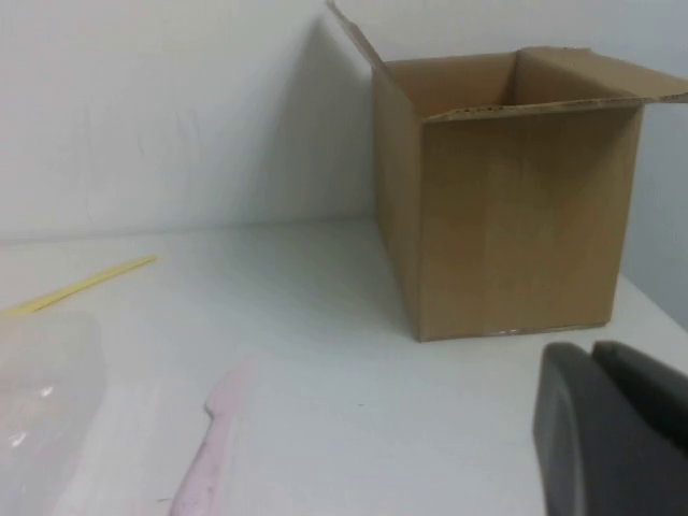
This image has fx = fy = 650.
less depth (the open cardboard box seen at 516,204 vs the surface at 658,448) ... The surface at 658,448
the surface at 58,126 distance to camera ... 69 centimetres
farther from lens, the surface at 512,162 or the surface at 587,469 ... The surface at 512,162
camera depth of the surface at 258,66 ... 67 centimetres
